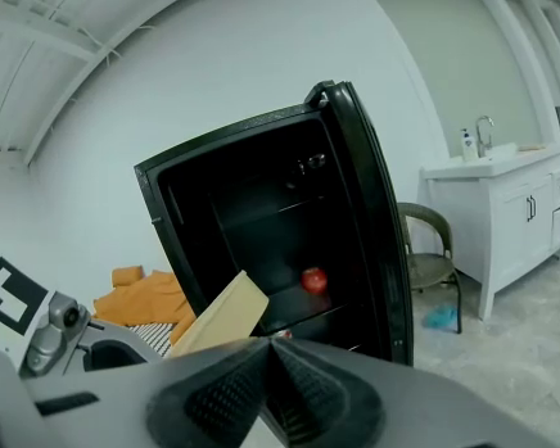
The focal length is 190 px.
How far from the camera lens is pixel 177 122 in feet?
3.855

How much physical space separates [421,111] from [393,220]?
1.213 meters

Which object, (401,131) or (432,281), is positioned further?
(401,131)

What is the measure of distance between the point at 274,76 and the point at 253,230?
1.020 m

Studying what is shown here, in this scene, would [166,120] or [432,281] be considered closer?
[432,281]

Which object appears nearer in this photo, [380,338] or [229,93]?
[380,338]

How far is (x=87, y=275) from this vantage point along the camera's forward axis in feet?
4.679

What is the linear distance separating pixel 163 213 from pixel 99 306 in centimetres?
198.3

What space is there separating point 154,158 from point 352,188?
0.352 metres

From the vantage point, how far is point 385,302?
331 millimetres

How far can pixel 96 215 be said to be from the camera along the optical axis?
133.6cm

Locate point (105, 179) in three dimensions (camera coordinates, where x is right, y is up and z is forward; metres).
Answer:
(-1.462, 0.420, 1.284)

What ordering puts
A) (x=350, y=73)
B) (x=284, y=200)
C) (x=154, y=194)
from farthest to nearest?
1. (x=350, y=73)
2. (x=284, y=200)
3. (x=154, y=194)

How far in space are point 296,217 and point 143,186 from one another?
0.447m

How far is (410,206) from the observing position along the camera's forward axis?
1014 millimetres

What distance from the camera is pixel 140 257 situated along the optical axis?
4.521 feet

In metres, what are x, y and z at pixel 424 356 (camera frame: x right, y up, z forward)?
(0.712, -0.613, 0.694)

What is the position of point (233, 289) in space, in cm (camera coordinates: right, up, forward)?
(-5.0, -7.0, 19.5)

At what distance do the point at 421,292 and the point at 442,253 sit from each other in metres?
0.377

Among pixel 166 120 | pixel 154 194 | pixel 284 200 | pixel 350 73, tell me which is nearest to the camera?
pixel 154 194

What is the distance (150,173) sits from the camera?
0.293m

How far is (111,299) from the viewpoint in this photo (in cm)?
128.6

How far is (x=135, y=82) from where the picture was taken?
3.810 ft
